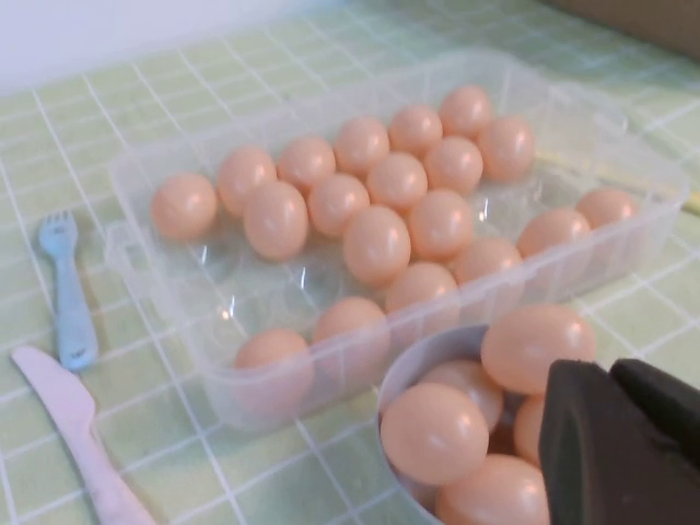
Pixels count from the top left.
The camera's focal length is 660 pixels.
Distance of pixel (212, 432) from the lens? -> 35.9 centimetres or so.
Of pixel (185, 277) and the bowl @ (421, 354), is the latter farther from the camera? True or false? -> false
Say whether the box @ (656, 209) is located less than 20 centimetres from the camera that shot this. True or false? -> false
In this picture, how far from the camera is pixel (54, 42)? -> 63.6 centimetres.
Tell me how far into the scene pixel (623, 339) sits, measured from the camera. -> 39.6 centimetres or so.
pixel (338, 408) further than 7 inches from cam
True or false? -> true
